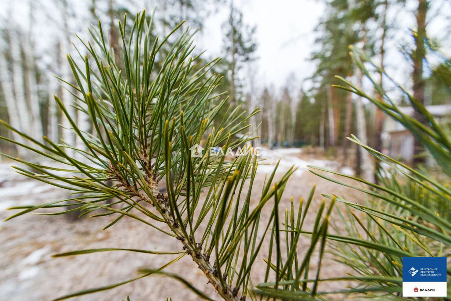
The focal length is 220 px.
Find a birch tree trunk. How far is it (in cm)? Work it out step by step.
Location: (363, 138)
Endpoints: (359, 73), (369, 181)
Apparent size = sqrt((369 - 359)^2 + (181 - 73)^2) = 108 px
True size ≈ 220.0 cm
Distance from the camera = focal length * true size / apparent size = 220 * 220.0 / 108 = 448.1 cm
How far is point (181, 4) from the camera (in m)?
4.613
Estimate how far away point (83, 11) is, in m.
3.303
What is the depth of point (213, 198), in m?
0.765
